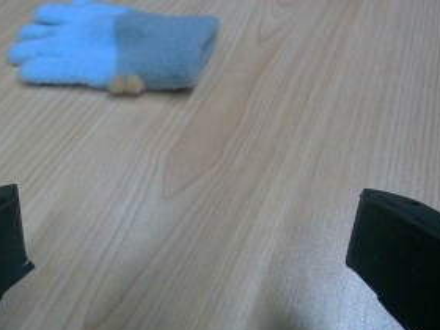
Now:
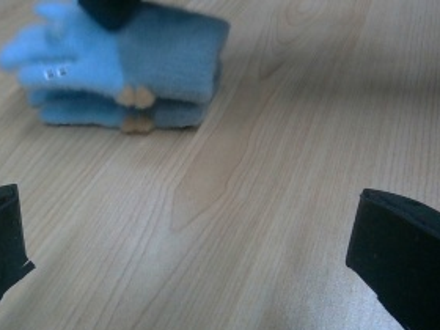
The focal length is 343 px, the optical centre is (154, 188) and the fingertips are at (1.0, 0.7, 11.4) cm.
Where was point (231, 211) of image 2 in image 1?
[227, 178]
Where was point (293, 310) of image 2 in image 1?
[290, 281]
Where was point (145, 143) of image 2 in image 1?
[135, 105]
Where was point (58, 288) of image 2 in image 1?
[41, 257]
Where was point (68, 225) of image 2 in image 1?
[52, 190]
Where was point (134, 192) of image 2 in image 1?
[123, 157]
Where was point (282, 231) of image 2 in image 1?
[279, 200]
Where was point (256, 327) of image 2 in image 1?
[252, 299]
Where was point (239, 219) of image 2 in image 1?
[235, 186]
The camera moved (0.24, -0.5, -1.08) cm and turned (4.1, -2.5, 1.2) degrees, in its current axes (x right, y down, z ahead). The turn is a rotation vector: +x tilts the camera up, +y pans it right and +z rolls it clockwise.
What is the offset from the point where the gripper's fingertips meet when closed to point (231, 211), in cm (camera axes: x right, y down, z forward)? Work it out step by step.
Match in image 1: (227, 178)
Lens distortion: small
With the camera's turn undone = (227, 178) rotated by (-4.1, 2.5, -1.2) degrees = (243, 201)
Parallax in x = 243 - 231 = 12 px
Pixels from centre = 243 - 154 = 89 px
Depth = (focal length * move right - pixels from centre * move ahead) / parallax = (343 * 0.24 - 89 * (-1.08)) / 12 = (82.32 - (-96.12)) / 12 = 178.44 / 12 = 14.9 cm
Right of the camera = (x - centre x) * depth / focal length = (231 - 154) * 14.9 / 343 = 3.3 cm
Down from the camera = (y - centre y) * depth / focal length = (211 - 188) * 14.9 / 343 = 1.0 cm
Offset = (right, down, depth) - fingertips = (3.3, 1.0, 14.9) - (1.0, 0.7, 11.4) = (2.3, 0.3, 3.5) cm
Is that point where the fingertips would close? no
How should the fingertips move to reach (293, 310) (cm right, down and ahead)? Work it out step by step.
Match in image 1: (290, 281)
Lens distortion: small
With the camera's turn undone = (290, 281) rotated by (-4.1, 2.5, -1.2) degrees = (313, 307)
Parallax in x = 313 - 293 = 20 px
Pixels from centre = 313 - 154 = 159 px
Depth = (focal length * move right - pixels from centre * move ahead) / parallax = (343 * 0.24 - 159 * (-1.08)) / 20 = (82.32 - (-171.72)) / 20 = 254.04 / 20 = 12.7 cm
Right of the camera = (x - centre x) * depth / focal length = (293 - 154) * 12.7 / 343 = 5.1 cm
Down from the camera = (y - centre y) * depth / focal length = (310 - 188) * 12.7 / 343 = 4.5 cm
Offset = (right, down, depth) - fingertips = (5.1, 4.5, 12.7) - (1.0, 0.7, 11.4) = (4.1, 3.8, 1.3) cm
Is that point where the fingertips would close? no
